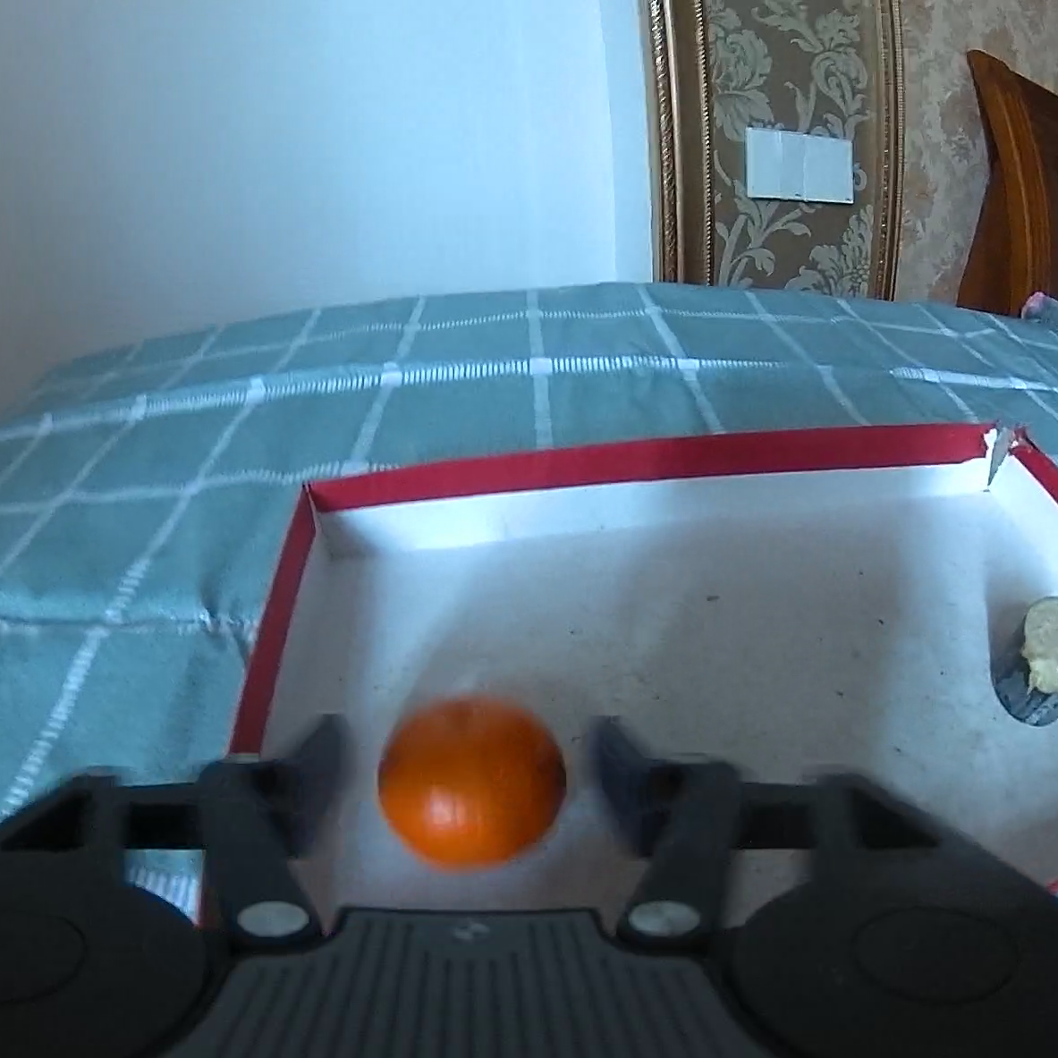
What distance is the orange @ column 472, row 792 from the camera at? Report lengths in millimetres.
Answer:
That's 133 mm.
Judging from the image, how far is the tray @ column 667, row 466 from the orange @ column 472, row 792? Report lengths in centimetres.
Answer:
roughly 15.6 cm
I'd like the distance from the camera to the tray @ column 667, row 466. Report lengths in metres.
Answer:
0.242 m.
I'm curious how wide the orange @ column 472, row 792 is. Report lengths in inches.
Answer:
1.6 in, roughly.
